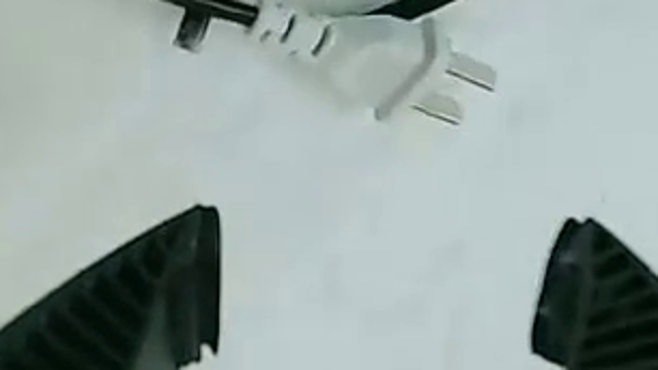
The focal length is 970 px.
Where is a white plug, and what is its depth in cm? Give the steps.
Position in the image: (390, 65)
Edges: (368, 107), (376, 15)
Size in pixels = sqrt((376 - 368)^2 + (107 - 15)^2) = 92 px
Physical size: about 2.1 cm
Depth = focal length * physical size / size in pixels = 970 * 2.1 / 92 = 22.1 cm
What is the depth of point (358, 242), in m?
0.226
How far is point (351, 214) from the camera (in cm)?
22.3
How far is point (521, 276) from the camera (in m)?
0.242
